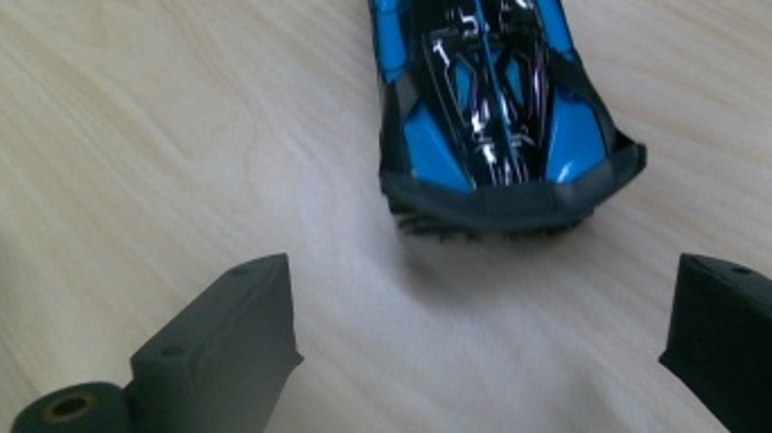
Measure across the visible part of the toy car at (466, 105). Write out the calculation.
Actual size ≈ 6.0 cm
Endpoints: (381, 113), (597, 95)
Apparent size = √((597 − 381)² + (113 − 95)²) = 217 px
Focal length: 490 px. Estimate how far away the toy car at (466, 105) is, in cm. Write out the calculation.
Depth = focal length × actual size / apparent size = 490 × 6.0 / 217 = 13.5 cm
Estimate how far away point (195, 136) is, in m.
0.170
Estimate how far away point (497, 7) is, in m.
0.147
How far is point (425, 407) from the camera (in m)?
0.130
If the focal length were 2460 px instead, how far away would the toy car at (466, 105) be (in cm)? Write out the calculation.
Depth = focal length × actual size / apparent size = 2460 × 6.0 / 217 = 68.0 cm
